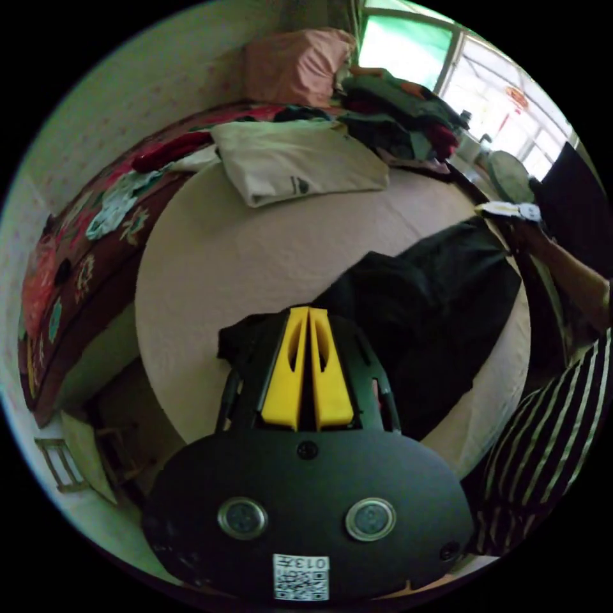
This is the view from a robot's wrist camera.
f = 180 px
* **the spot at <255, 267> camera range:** 26.8 centimetres
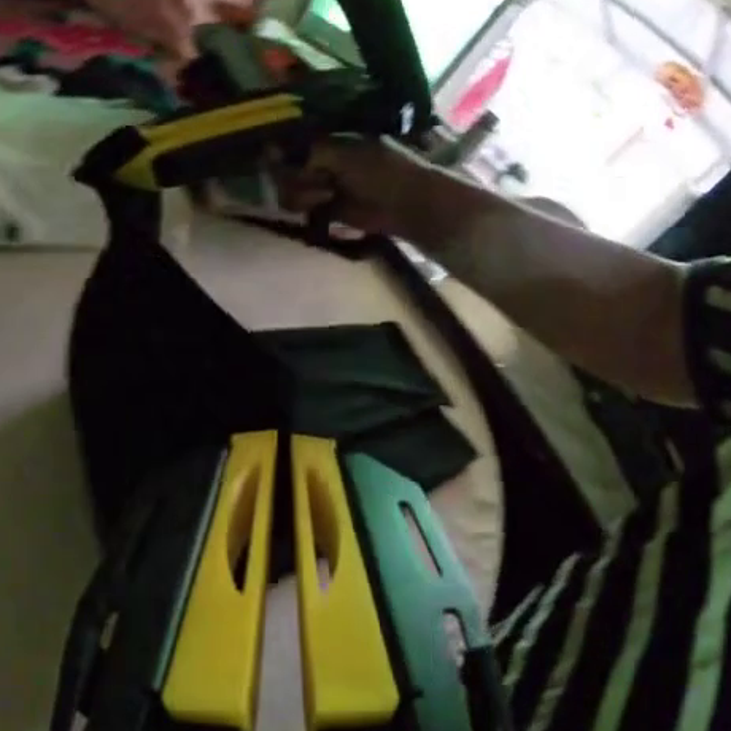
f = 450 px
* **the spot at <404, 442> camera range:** 58.6 centimetres
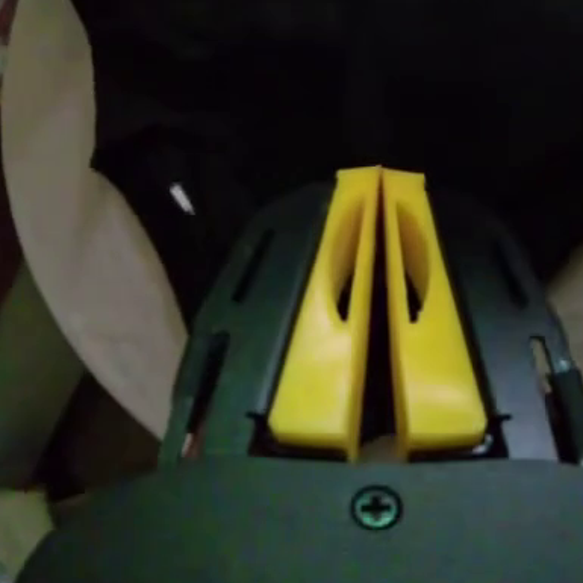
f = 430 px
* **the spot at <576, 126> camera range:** 15.1 centimetres
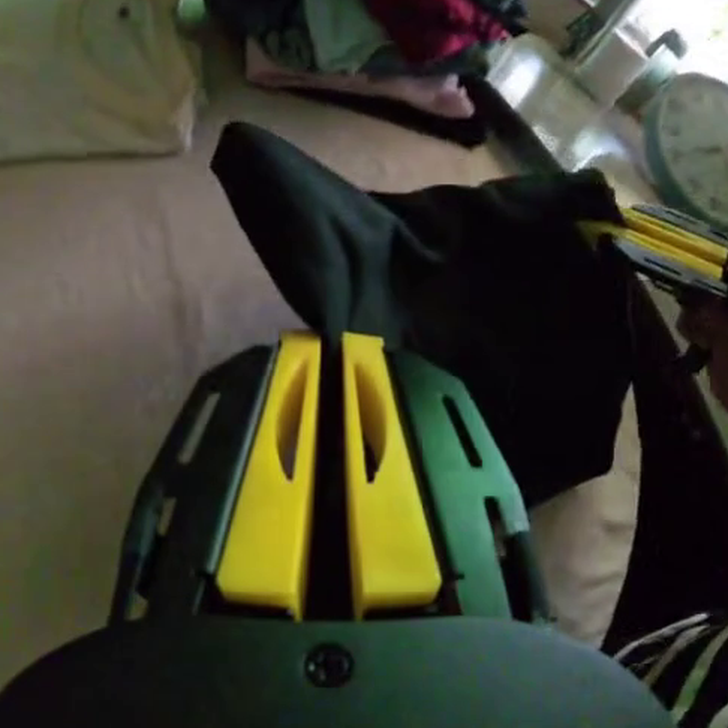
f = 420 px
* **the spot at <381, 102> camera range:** 44.4 centimetres
